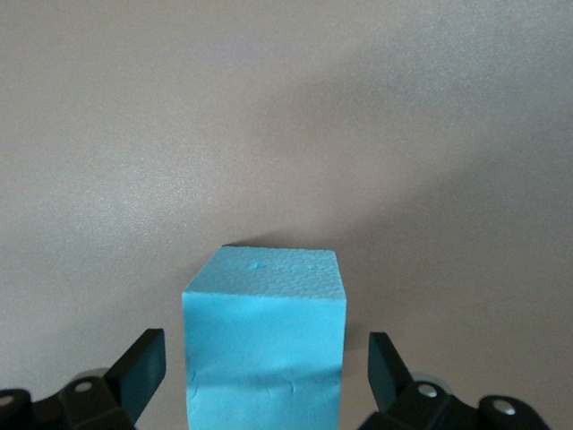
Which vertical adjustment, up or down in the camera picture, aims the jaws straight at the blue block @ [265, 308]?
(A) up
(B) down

A

